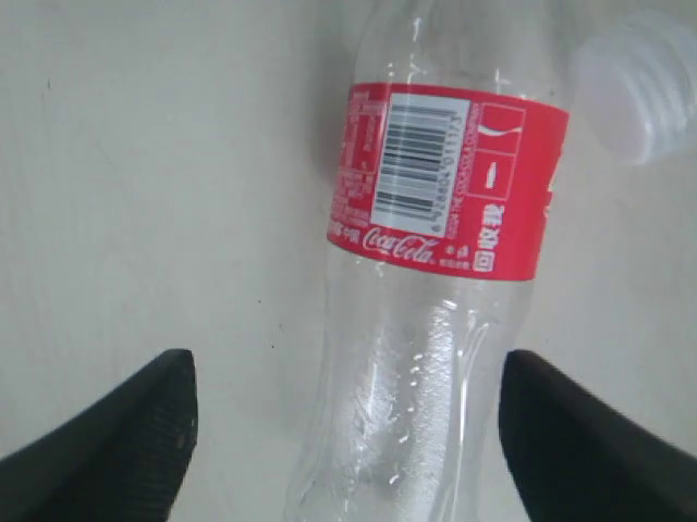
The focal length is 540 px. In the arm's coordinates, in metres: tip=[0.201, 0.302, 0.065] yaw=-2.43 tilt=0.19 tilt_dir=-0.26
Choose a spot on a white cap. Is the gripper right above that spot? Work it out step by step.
White cap: pixel (643, 82)
Going straight down, the gripper lands at: (371, 287)
Gap right in the image ≈ 0.073 m
Gap up in the image ≈ 0.071 m
Image right, in the arm's axes = (cos(yaw), sin(yaw)) = (cos(-2.43), sin(-2.43)) = (-0.757, -0.653)
Image up, in the arm's axes = (-sin(yaw), cos(yaw)) = (0.653, -0.757)
Move = gap right × image right + gap up × image up = 0.073 × (-0.757, -0.653) + 0.071 × (0.653, -0.757) = (-0.009, -0.101) m
New position = tip + move = (0.201, 0.302) + (-0.009, -0.101) = (0.192, 0.201) m
Length of the move = √((-0.009)² + (-0.101)²) = 0.101 m
Lined up (within 0.02 m)? 0.101 ≥ 0.02, so no
